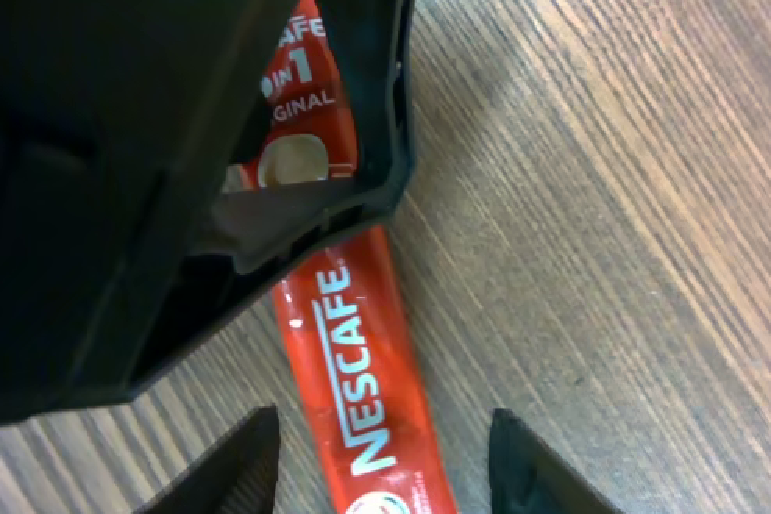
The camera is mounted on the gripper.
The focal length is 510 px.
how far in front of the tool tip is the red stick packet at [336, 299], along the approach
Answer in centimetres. 3.0 cm
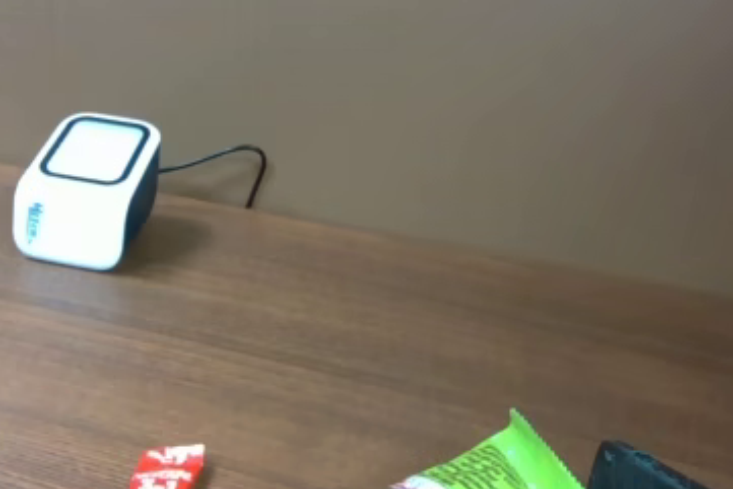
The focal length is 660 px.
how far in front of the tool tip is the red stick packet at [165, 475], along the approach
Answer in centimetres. 17.1 cm
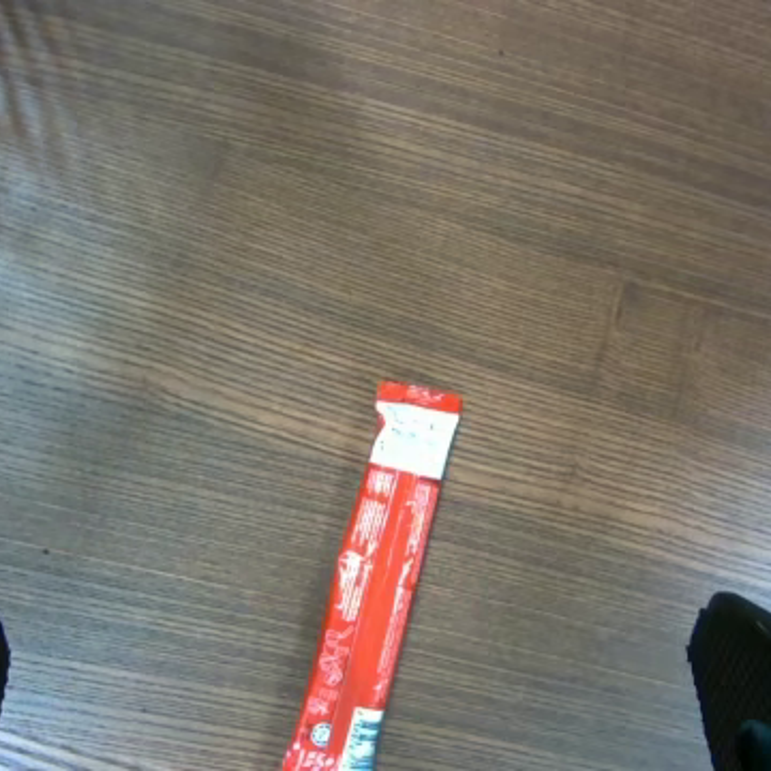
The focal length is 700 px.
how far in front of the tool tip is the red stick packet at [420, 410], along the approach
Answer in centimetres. 15.4 cm
